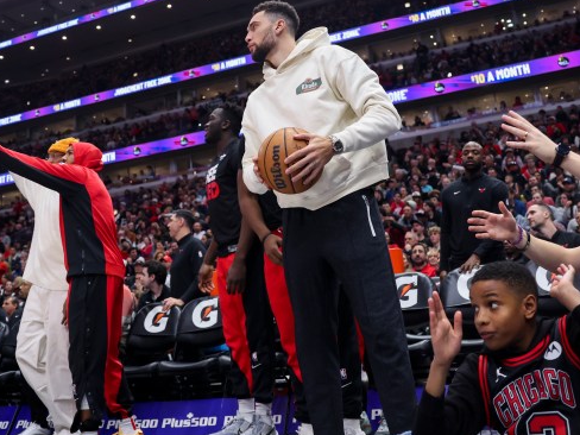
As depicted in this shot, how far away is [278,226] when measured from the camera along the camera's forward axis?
136 inches

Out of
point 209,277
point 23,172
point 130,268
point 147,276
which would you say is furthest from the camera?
point 130,268

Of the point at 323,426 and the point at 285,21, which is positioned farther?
the point at 285,21

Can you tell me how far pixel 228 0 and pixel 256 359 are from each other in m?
26.8

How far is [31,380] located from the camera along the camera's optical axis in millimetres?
4017

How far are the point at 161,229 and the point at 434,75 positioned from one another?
12.1 metres

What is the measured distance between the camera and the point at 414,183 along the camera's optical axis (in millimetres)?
14513

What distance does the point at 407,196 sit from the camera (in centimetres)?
1370

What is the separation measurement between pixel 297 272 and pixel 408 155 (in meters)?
16.8

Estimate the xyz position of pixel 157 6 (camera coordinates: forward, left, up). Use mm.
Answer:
(27367, 5986, 9530)

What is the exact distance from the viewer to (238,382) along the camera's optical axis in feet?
12.0

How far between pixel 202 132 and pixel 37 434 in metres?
21.7

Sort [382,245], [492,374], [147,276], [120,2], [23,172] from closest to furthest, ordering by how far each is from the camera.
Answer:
[492,374] < [382,245] < [23,172] < [147,276] < [120,2]

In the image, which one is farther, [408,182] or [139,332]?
[408,182]

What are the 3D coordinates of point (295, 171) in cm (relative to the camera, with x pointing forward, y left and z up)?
(230, -2, 17)

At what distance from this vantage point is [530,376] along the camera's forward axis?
2.02 metres

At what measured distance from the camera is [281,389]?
4.30 m

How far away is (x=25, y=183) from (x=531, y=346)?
3565 millimetres

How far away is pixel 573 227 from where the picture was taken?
860 centimetres

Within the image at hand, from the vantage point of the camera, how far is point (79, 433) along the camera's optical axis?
369 cm

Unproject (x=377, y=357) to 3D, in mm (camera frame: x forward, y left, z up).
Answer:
(2377, -344, -550)

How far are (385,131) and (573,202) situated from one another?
868 centimetres

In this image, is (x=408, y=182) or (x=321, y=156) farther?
(x=408, y=182)
